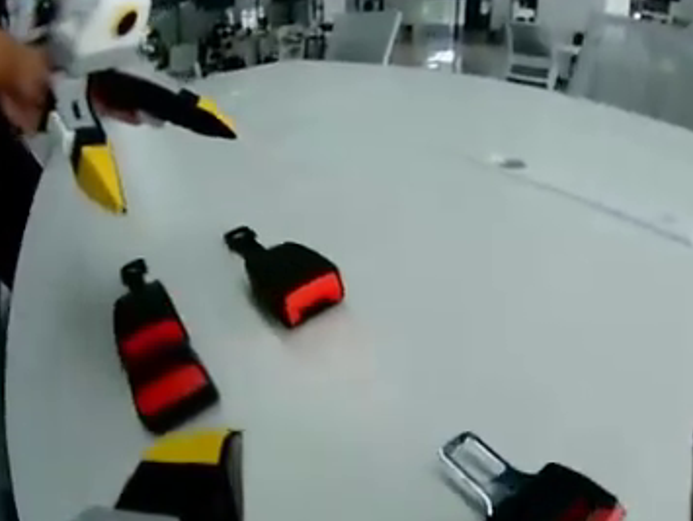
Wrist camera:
Which one is more in the foreground, the surface at (x=590, y=162) or the surface at (x=414, y=34)?

The surface at (x=590, y=162).

Which one is more in the foreground, the surface at (x=174, y=389) or the surface at (x=211, y=57)?

The surface at (x=174, y=389).

Which one is more in the foreground, the surface at (x=592, y=4) or the surface at (x=293, y=299)?

The surface at (x=293, y=299).

